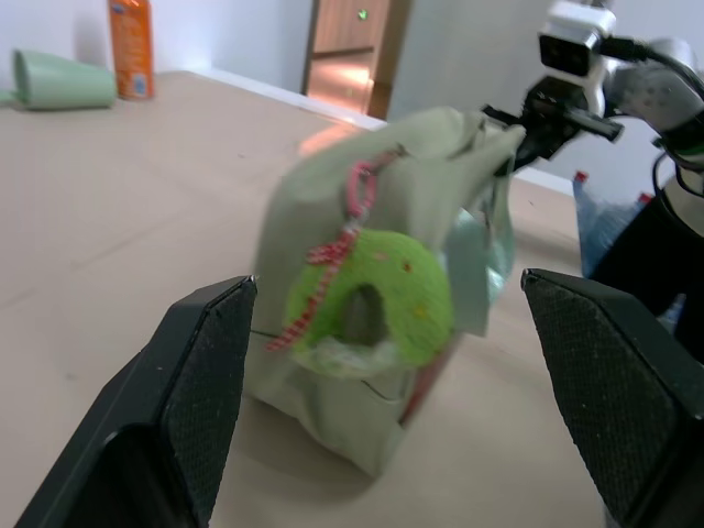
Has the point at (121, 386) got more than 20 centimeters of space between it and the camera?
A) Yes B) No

B

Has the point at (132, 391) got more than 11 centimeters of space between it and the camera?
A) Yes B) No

B

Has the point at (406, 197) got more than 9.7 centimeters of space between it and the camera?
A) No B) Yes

B

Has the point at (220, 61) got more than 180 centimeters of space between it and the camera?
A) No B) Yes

A

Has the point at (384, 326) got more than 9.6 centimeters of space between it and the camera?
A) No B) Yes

B

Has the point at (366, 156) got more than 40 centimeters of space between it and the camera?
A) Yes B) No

B

